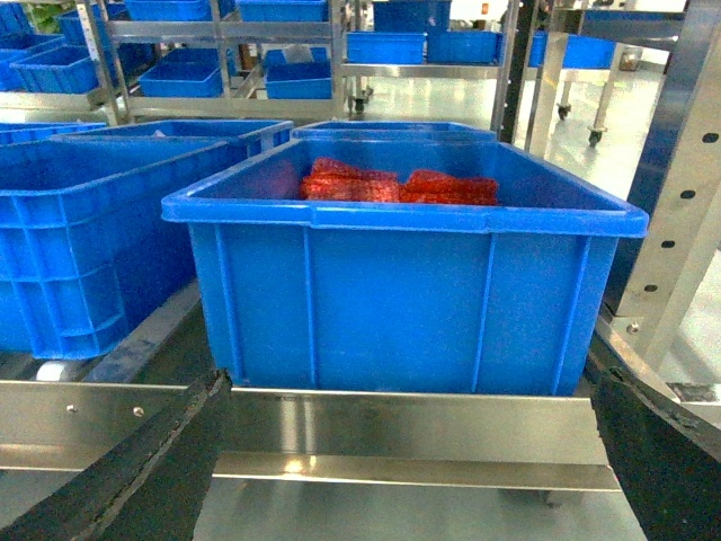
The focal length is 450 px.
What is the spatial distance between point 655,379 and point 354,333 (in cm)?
26.7

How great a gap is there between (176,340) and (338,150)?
43.6 centimetres

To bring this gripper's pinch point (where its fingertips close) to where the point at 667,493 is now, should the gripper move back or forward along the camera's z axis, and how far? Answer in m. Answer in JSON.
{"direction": "back", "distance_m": 0.022}

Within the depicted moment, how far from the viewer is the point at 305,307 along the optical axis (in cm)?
35.2

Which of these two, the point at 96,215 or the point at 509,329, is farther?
the point at 96,215

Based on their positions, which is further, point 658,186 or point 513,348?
point 658,186

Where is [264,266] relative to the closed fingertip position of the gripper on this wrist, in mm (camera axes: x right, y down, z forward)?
(-88, -33, 240)

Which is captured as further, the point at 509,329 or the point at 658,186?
the point at 658,186

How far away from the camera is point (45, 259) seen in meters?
0.39

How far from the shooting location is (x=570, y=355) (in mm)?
363

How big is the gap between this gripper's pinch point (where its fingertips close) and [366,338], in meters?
0.26

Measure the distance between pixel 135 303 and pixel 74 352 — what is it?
2.90 inches

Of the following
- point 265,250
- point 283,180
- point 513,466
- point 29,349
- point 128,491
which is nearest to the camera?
point 128,491

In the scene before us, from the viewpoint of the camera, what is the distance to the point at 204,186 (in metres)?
0.37

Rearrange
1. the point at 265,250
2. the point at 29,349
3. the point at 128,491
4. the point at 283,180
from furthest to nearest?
the point at 283,180 → the point at 29,349 → the point at 265,250 → the point at 128,491

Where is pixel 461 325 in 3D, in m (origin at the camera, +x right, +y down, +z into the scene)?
(0.072, 0.035, 0.352)

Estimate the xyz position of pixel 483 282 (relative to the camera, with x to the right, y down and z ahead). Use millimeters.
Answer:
(86, 2, 336)

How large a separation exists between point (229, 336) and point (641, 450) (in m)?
0.33

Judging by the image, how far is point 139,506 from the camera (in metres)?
0.07

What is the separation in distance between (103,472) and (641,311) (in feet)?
1.74

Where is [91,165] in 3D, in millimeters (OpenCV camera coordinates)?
(-487, -203, 792)

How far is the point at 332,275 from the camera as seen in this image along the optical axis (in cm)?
33.9

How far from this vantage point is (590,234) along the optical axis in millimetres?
311

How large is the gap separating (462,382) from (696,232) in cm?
27.8

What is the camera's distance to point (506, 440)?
374 mm

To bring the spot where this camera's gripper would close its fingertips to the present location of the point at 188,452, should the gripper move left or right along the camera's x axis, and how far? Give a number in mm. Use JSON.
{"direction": "left", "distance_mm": 41}

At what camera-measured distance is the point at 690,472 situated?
7.5 centimetres
